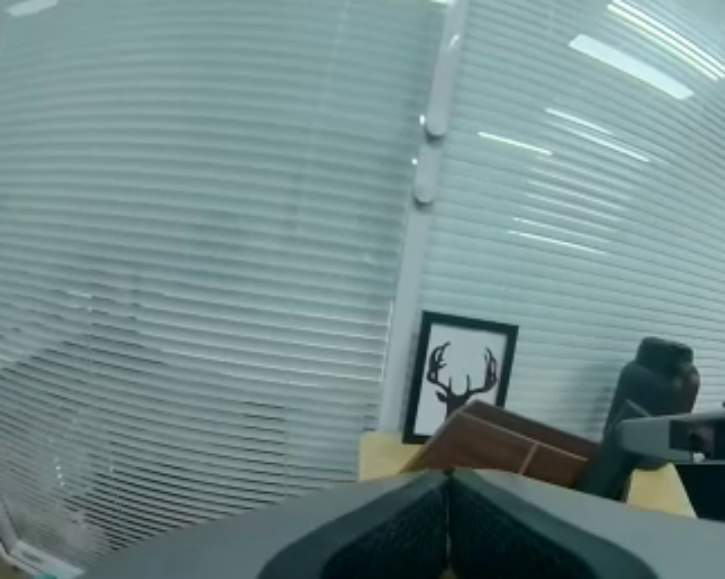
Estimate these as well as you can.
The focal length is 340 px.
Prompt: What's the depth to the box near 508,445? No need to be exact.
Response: As far as I can tell, the box near 508,445 is 302 millimetres from the camera.

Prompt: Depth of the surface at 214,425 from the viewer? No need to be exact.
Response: In this image, the depth of the surface at 214,425 is roughly 560 millimetres.

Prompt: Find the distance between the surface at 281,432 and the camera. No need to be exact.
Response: The surface at 281,432 lies at roughly 556 millimetres from the camera.

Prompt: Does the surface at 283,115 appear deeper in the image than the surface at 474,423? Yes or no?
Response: yes

